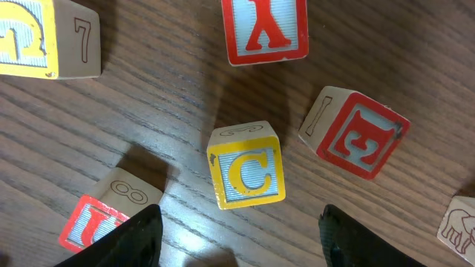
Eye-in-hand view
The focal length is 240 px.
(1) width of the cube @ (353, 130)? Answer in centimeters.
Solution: 4.0 cm
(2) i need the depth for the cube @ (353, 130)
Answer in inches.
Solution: 3.8 in
